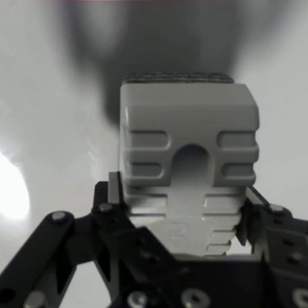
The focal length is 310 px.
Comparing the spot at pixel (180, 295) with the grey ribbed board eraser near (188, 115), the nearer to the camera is the spot at pixel (180, 295).
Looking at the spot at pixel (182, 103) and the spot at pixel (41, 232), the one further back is the spot at pixel (182, 103).
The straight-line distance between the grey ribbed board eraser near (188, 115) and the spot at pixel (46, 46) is 8.9 cm.
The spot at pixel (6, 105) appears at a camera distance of 16.7 cm.
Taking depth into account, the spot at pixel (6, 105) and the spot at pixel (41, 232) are 9.5 cm apart.
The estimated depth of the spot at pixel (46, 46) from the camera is 16.0 cm.
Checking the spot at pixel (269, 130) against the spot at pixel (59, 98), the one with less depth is the spot at pixel (59, 98).
